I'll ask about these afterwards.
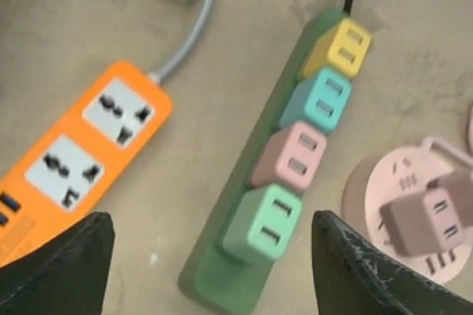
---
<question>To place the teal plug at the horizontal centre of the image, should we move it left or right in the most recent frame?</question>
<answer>left</answer>
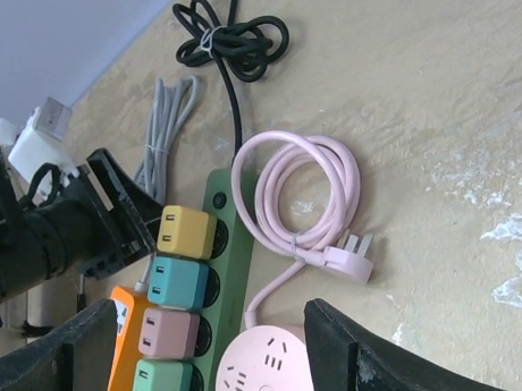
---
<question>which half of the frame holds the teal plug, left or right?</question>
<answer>left</answer>
